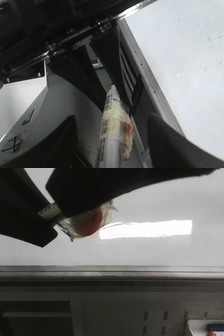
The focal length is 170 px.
Prompt: In which direction and by how much should the end effector translate sideways to align with the whiteboard at x=182, y=53?
Response: 11.5 centimetres to the right

Prompt: The whiteboard at x=182, y=53: how far above or below the gripper axis, as the wrist camera sees it?
Response: 1.3 centimetres up

Prompt: How far does the hand need to go straight ahead to be even with the whiteboard at x=182, y=53?
Response: approx. 18.1 centimetres

